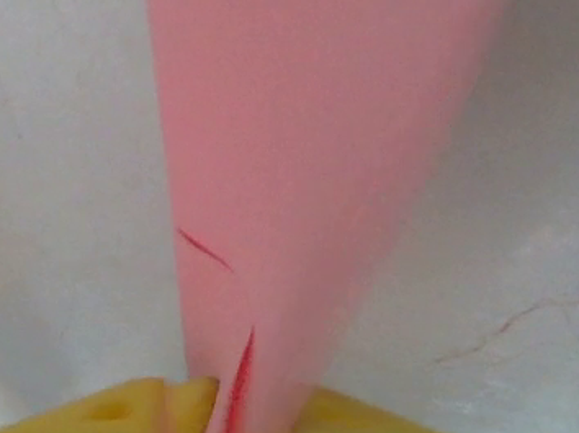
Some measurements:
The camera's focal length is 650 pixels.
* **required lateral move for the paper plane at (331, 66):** right
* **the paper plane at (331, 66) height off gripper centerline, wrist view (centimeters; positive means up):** 3.6
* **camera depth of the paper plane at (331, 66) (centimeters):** 12.4
